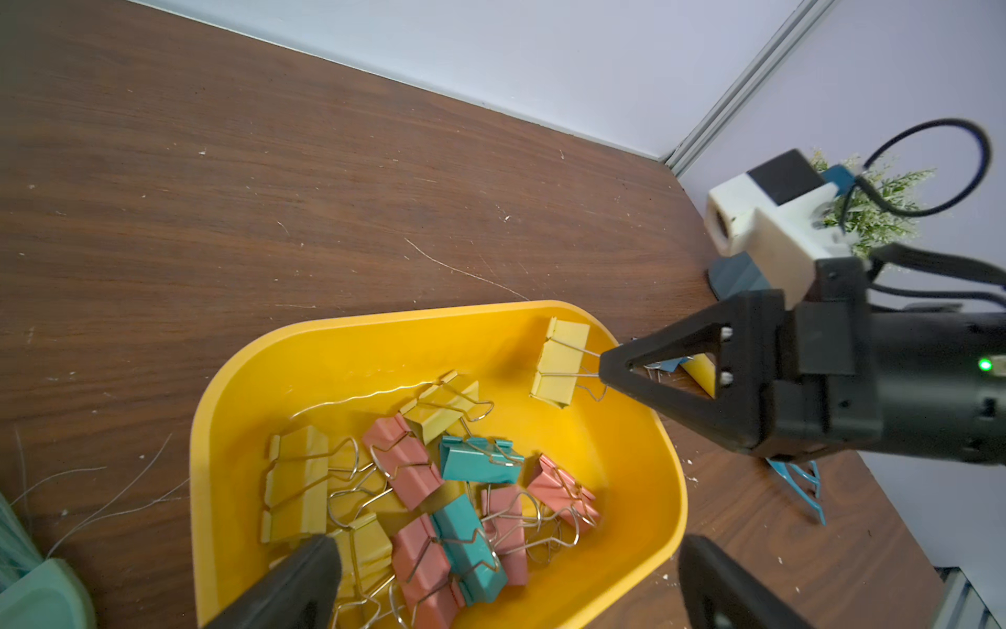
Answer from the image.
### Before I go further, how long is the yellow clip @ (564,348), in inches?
2.0

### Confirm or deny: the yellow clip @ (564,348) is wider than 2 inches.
no

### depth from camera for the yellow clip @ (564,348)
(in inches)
9.0

